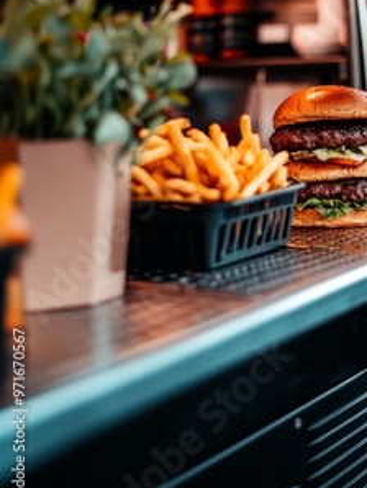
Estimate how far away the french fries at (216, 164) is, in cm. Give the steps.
Edges: (132, 164), (288, 157)
Real span ~ 30.5 cm
Apparent span = sqrt((288 - 132)**2 + (164 - 157)**2) = 156 px
Focal length ~ 1090 px
Distance from the camera = focal length * real span / apparent span = 1090 * 30.5 / 156 = 213.1 cm
